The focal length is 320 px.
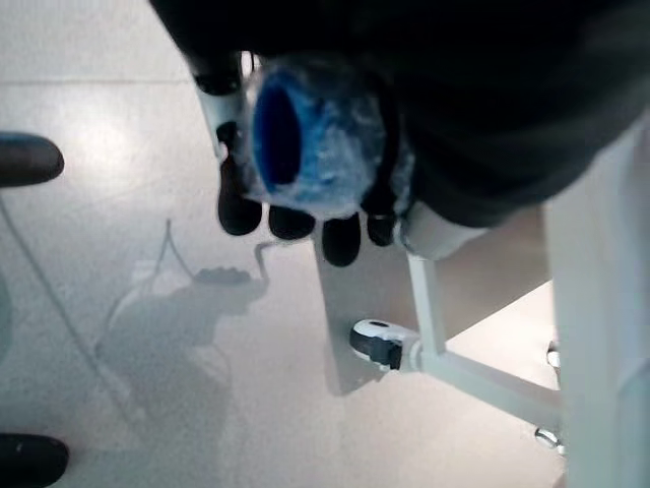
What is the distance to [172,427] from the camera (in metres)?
0.514

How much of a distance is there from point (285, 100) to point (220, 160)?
4.5cm

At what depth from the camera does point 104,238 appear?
0.462 m

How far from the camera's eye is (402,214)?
0.101 m

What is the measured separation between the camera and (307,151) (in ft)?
0.265

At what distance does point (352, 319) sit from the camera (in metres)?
0.689

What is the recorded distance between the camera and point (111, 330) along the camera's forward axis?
0.468 m

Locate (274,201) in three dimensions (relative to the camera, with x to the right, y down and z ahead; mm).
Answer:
(-16, -18, 93)

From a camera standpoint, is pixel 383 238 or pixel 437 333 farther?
pixel 437 333

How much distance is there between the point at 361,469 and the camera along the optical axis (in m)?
0.710

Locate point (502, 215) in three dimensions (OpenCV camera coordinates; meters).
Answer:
(0.043, -0.012, 0.080)

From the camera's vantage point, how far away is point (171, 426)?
1.682ft

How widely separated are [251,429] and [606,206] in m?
0.601

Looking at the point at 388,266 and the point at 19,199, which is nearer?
the point at 19,199

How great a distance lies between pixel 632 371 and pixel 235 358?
52.1cm

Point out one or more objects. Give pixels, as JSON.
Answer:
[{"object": "handle", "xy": [306, 136]}, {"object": "caster", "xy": [381, 340]}]

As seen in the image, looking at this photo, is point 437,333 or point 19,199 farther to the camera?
point 437,333

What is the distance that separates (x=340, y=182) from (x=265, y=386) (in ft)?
1.903
